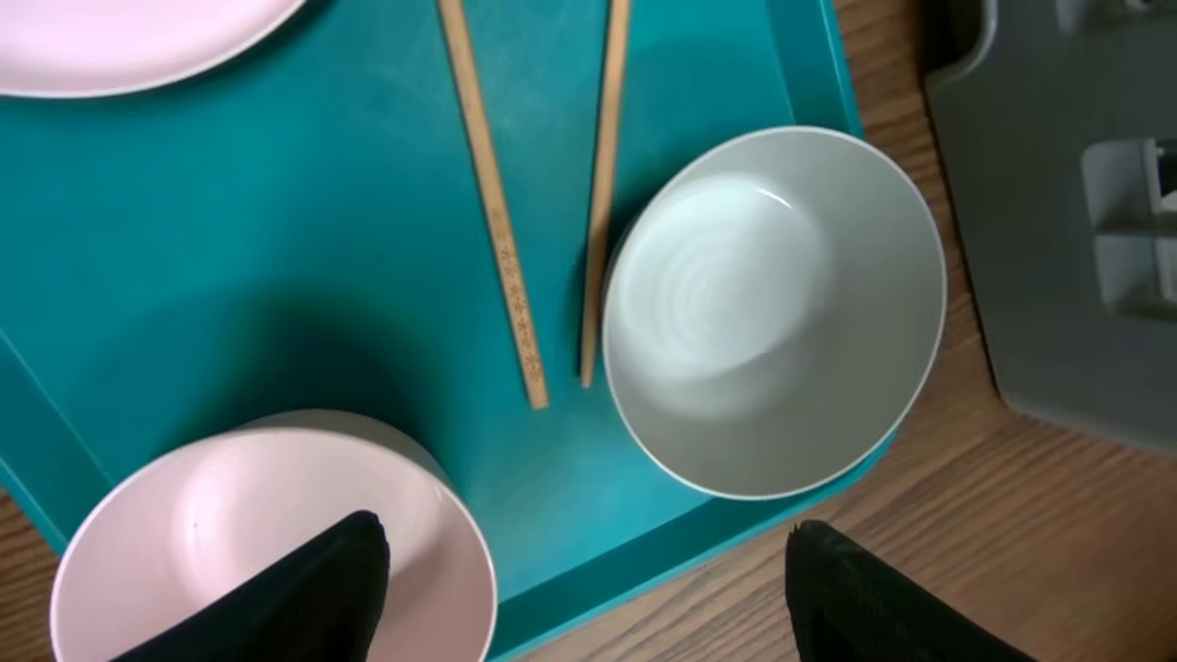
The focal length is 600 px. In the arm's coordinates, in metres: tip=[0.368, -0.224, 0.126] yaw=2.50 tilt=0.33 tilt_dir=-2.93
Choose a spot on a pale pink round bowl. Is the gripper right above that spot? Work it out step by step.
Pale pink round bowl: pixel (214, 512)
Where the gripper would land: (510, 353)
Gap right in the picture ≈ -0.103 m
Gap up in the picture ≈ -0.051 m
Picture right, in the arm's axes = (cos(yaw), sin(yaw)) = (cos(2.50), sin(2.50)) = (-0.801, 0.598)
Picture up, in the arm's axes = (-sin(yaw), cos(yaw)) = (-0.598, -0.801)
Move = gap right · picture right + gap up · picture up = -0.103 · (-0.801, 0.598) + (-0.051) · (-0.598, -0.801) = (0.113, -0.021) m
Target = tip + move = (0.368, -0.224) + (0.113, -0.021) = (0.481, -0.245) m
Distance to move = √(0.113² + (-0.021)²) = 0.115 m
Lined up (within 0.02 m)? 0.115 ≥ 0.02, so no
